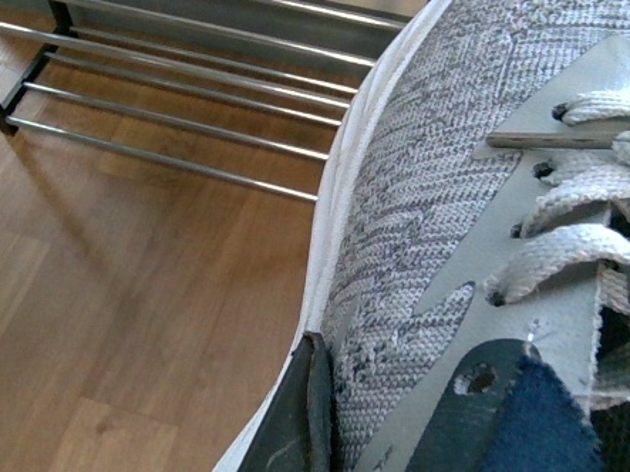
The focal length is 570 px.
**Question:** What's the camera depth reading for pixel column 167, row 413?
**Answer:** Close to 608 mm.

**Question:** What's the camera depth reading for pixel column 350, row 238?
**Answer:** Close to 108 mm.

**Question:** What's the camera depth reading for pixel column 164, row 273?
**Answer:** Close to 687 mm.

